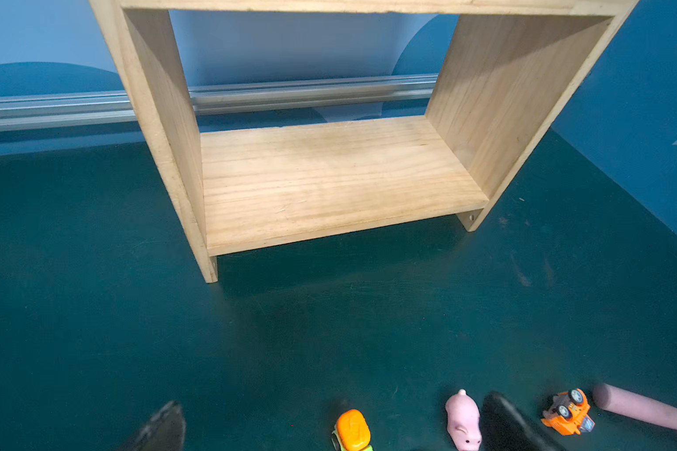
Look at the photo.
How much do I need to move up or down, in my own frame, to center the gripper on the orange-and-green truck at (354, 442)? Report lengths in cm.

down by 17.3

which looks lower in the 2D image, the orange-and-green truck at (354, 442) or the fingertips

the orange-and-green truck at (354, 442)

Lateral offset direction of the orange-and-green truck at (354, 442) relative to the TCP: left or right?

right

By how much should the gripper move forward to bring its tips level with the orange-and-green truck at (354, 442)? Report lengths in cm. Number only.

9.4

